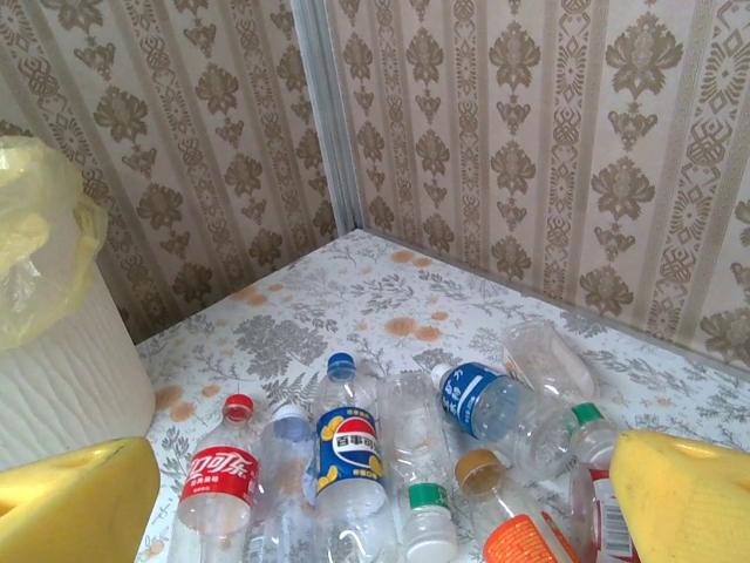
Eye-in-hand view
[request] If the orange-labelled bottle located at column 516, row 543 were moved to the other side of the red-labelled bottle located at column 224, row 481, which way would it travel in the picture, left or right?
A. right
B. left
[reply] B. left
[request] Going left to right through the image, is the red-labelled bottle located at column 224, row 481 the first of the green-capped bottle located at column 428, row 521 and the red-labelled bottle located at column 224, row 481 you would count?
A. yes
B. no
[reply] A. yes
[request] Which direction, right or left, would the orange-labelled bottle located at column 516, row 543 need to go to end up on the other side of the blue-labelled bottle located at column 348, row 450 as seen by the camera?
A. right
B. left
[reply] B. left
